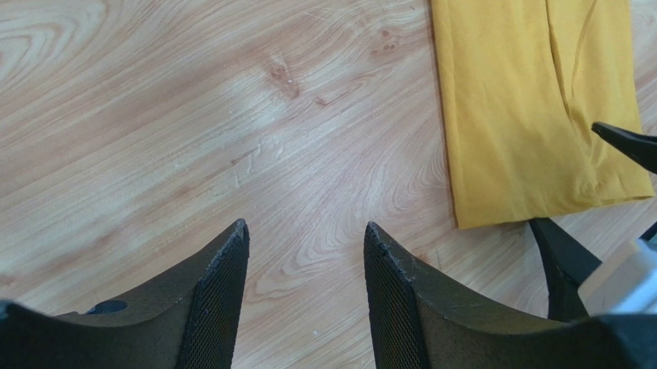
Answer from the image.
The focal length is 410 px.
How far forward must the end effector still travel before its fingertips come level with the yellow cloth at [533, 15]? Measure in cm. No need to be exact. Tell me briefly. -> The yellow cloth: 26 cm.
In order to align with the yellow cloth, should the arm translate left or right? Tell me briefly. -> I'd say right.
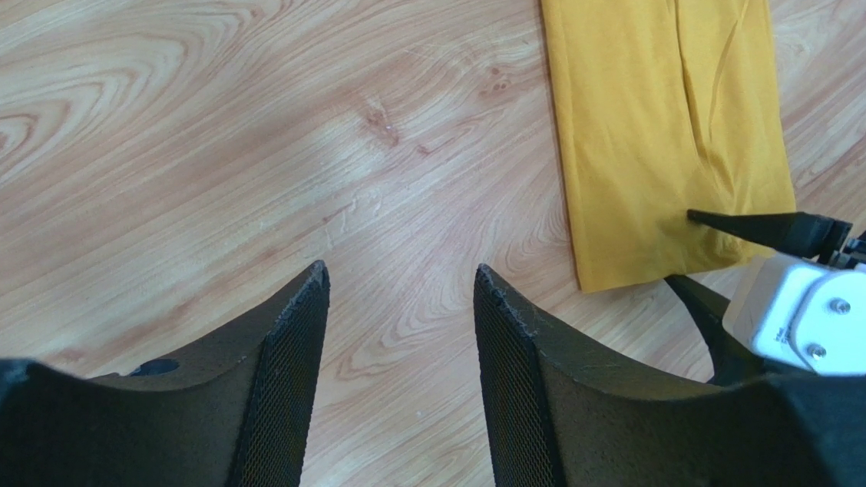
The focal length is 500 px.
How far forward must the end effector still travel before its fingertips come level with the yellow cloth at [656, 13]? Measure in cm. No need to be exact. Tell me briefly. -> The yellow cloth: 29 cm.
In order to align with the yellow cloth, should the arm translate left or right? Tell me briefly. -> I'd say right.
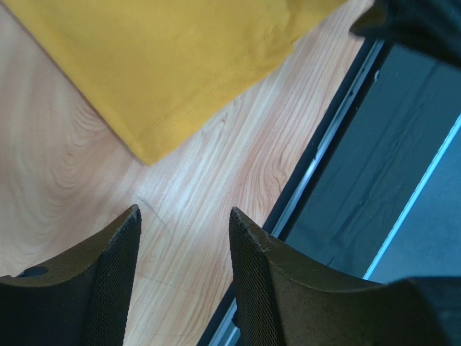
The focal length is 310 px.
How far forward must the end effector still travel before its fingertips come level with the yellow cloth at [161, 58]? Measure in cm. No need to be exact. Tell me briefly. -> The yellow cloth: 10 cm.
In order to align with the yellow cloth, should the arm translate left or right? Tell me briefly. -> I'd say left.
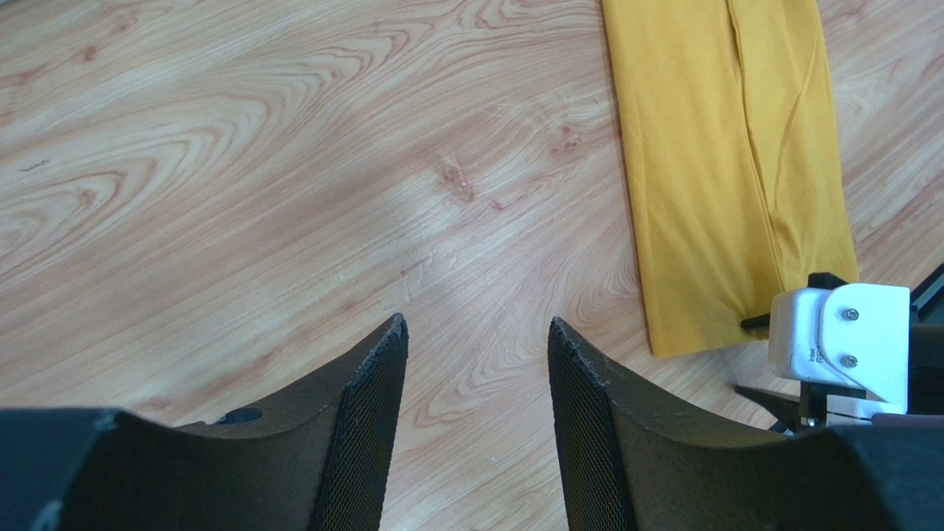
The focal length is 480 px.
How far forward must the end effector still travel before its fingertips come level with the yellow cloth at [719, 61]? Measure in cm. No need to be exact. Tell me briefly. -> The yellow cloth: 29 cm.
In order to align with the yellow cloth, should the arm translate left or right? Tell me briefly. -> I'd say right.
